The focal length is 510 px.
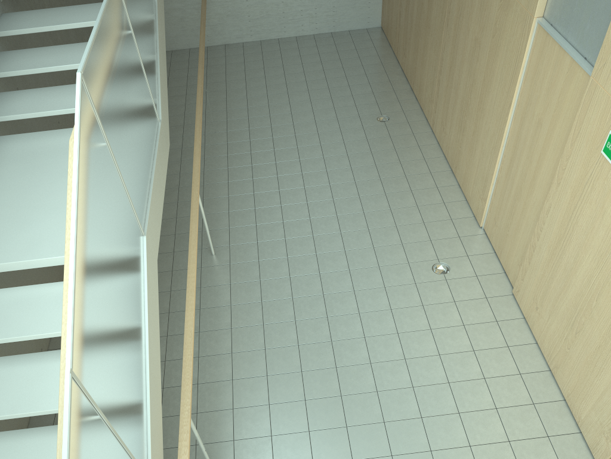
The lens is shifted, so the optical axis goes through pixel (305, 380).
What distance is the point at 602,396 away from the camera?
12.4 ft

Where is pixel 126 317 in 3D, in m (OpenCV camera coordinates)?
(-1.00, -0.36, 2.84)

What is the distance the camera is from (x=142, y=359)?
3.05 m

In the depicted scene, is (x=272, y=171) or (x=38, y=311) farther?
(x=272, y=171)

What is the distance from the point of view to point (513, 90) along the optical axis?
4.59m

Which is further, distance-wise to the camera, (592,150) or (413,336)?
(413,336)

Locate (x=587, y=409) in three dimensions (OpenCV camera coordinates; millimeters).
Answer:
(2230, 218, 4010)

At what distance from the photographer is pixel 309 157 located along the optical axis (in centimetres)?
683

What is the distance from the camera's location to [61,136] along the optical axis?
4.38 metres

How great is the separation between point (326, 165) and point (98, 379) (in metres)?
5.33

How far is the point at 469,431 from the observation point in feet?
13.9

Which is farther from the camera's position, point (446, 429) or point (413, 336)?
point (413, 336)

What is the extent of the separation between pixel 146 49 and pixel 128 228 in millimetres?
2088

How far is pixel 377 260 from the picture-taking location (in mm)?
5537

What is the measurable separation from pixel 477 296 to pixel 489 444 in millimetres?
1714

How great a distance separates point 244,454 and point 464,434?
1.83 metres

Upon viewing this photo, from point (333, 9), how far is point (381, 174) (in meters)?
4.63

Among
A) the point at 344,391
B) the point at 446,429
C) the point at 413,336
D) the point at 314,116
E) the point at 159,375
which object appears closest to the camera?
the point at 159,375

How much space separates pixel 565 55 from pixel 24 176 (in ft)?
14.0

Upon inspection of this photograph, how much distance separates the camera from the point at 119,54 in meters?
3.34

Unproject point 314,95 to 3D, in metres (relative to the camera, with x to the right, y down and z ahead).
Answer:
(0.14, -4.41, 7.84)

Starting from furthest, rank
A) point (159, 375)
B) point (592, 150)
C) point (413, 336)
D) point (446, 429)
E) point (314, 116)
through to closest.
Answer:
1. point (314, 116)
2. point (413, 336)
3. point (446, 429)
4. point (592, 150)
5. point (159, 375)

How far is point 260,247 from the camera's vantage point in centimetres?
578
